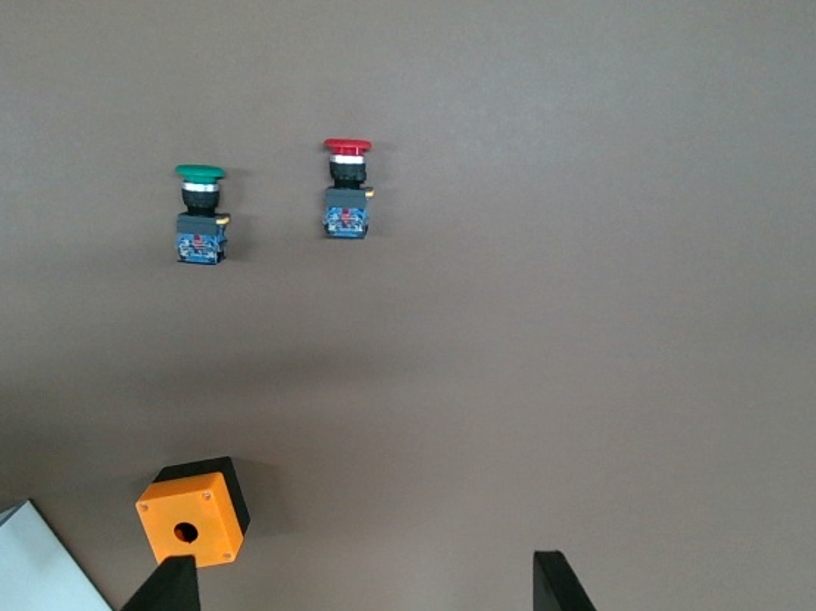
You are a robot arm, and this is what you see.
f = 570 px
**Question:** Would the orange box seen at (186, 514) go between two walls 6.2 cm apart? Write 1 for yes and 0 for no.
**Answer:** 0

**Question:** Work out how far the orange box seen at (186, 514) is from the camera's viewpoint. Measure in cm. Leave out the unit.
**Answer:** 51

